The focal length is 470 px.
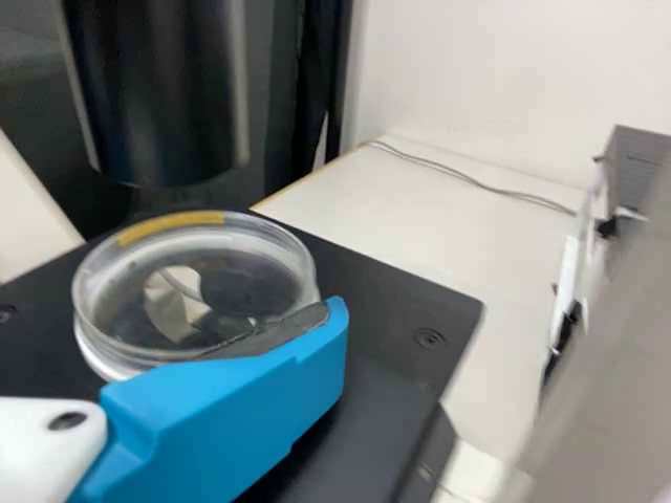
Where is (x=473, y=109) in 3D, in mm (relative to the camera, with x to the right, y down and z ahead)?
(210, -215, 721)

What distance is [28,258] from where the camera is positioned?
22.4cm

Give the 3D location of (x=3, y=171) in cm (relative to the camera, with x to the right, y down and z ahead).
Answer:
(-15.7, -3.8, 22.4)

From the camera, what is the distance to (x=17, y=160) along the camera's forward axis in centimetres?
23.1

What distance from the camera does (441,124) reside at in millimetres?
756

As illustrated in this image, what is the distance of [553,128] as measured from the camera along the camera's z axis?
680 mm

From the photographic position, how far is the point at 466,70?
0.70 meters

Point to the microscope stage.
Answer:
(393, 284)

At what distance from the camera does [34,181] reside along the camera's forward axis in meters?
0.23

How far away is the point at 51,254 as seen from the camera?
9.15 inches

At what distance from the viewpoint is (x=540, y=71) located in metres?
0.67
